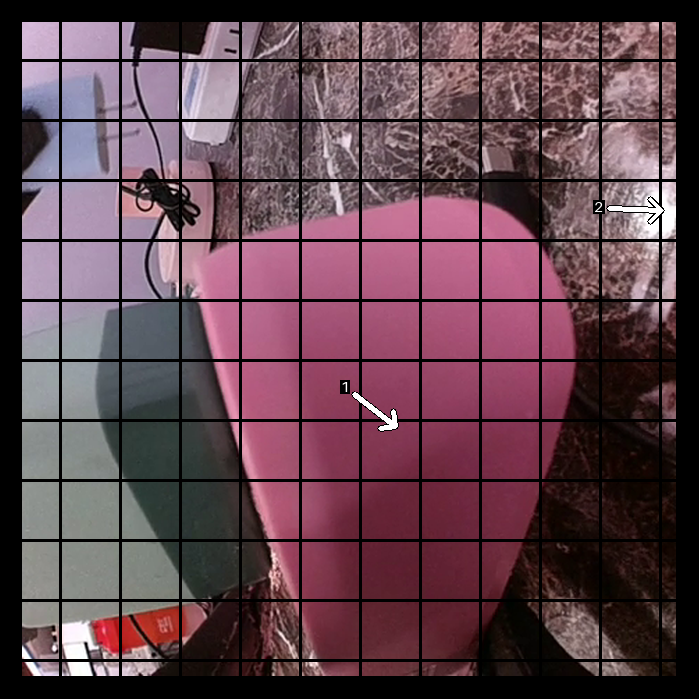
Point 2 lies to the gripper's right.
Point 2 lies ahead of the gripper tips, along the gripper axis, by 15 millimeters.
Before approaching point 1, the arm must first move 2 millimeters to the right and 62 millimeters up.
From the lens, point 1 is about 43 millimeters away.
